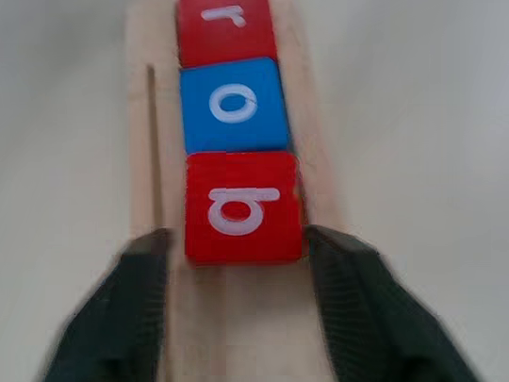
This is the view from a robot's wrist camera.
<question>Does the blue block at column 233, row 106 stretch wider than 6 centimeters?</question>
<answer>nope</answer>
